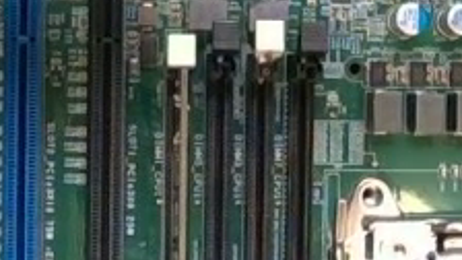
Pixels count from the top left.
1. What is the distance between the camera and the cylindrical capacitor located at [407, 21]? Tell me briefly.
7.9 inches, roughly.
